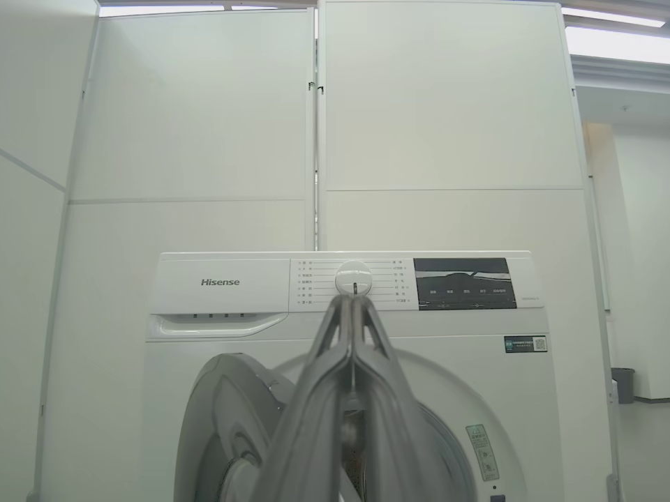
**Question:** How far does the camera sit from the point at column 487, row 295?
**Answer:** Roughly 0.430 metres

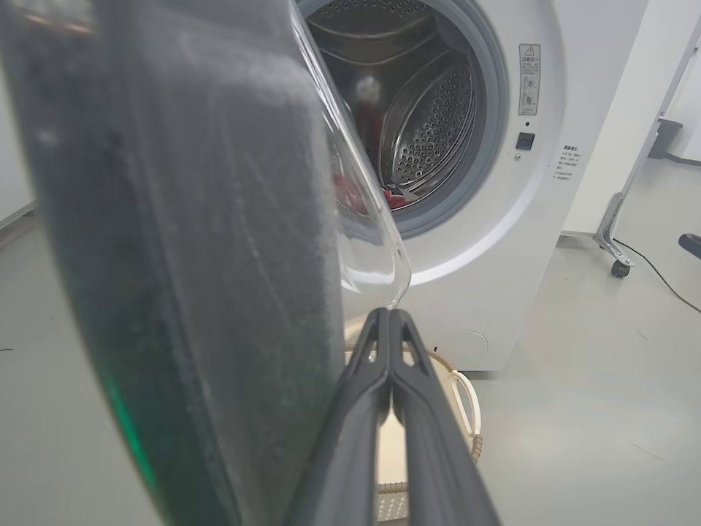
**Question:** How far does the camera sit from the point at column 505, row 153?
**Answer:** Roughly 0.436 metres

